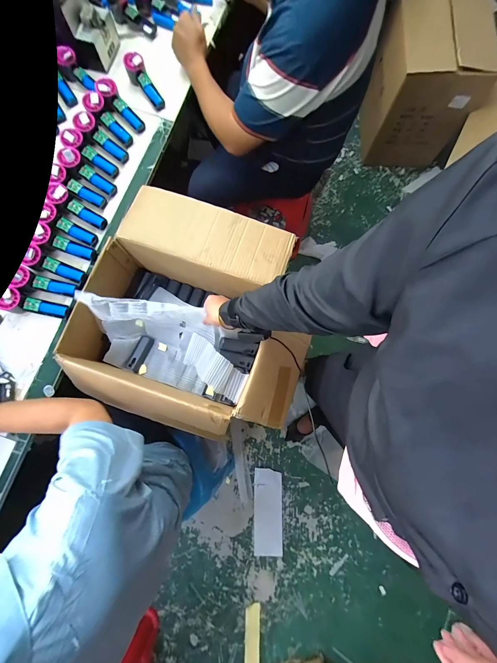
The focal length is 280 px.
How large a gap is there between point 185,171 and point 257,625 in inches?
89.73

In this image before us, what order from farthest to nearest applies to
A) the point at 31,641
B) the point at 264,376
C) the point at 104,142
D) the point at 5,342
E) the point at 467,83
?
1. the point at 467,83
2. the point at 104,142
3. the point at 5,342
4. the point at 264,376
5. the point at 31,641

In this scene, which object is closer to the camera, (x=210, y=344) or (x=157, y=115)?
(x=210, y=344)

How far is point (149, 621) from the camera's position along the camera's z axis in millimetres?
1201

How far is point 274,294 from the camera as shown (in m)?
0.42

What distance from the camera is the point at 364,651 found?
3.965 feet

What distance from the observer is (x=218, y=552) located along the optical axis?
50.00 inches

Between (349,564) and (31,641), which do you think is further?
(349,564)

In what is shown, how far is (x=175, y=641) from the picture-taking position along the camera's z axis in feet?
3.94

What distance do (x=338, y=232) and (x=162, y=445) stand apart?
1395 millimetres

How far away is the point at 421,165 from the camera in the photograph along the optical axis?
67.20 inches

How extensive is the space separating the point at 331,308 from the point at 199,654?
67.17 inches

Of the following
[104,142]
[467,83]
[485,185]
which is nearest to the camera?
[485,185]

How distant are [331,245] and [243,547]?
1574mm

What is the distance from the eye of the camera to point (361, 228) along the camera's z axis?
62.10 inches

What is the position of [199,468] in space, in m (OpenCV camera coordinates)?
(-0.171, 0.479, 0.972)

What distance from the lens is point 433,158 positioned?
1637mm

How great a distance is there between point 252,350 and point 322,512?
101.1 cm

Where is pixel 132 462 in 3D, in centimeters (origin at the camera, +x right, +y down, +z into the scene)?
(-20.8, 23.3, 49.8)

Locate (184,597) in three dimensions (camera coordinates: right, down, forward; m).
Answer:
(-0.284, 1.185, 1.240)

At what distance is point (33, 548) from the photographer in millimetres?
364

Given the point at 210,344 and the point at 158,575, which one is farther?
the point at 158,575

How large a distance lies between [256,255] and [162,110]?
578mm
